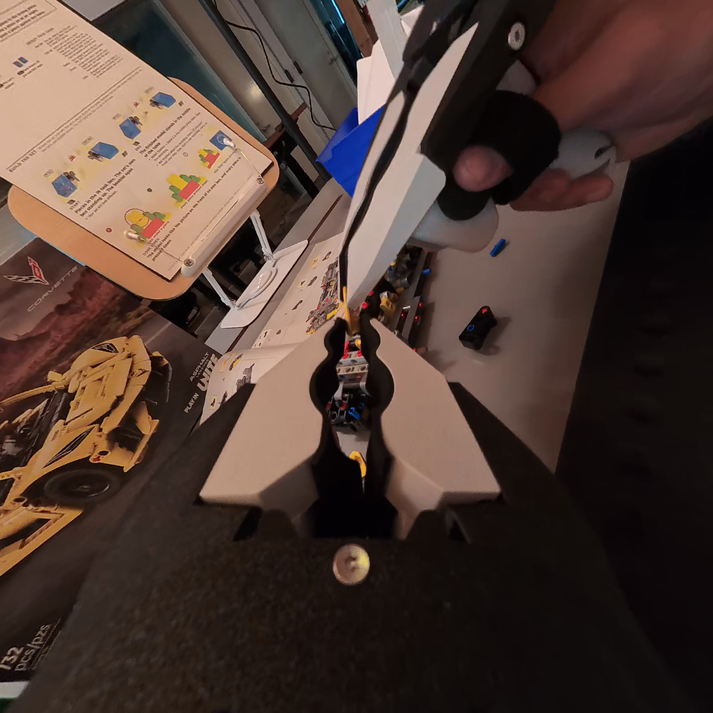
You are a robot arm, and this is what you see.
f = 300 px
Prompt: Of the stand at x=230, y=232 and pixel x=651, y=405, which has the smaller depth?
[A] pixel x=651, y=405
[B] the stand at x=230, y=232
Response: A

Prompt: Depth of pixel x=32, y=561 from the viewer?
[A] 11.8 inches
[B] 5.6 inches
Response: A

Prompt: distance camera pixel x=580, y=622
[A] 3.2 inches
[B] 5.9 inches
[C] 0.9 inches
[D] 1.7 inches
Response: D

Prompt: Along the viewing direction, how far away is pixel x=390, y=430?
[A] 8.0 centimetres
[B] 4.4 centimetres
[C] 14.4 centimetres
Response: A

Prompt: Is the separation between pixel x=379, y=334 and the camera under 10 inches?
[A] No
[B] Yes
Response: B

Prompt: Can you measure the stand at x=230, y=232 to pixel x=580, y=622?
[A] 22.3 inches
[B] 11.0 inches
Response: A

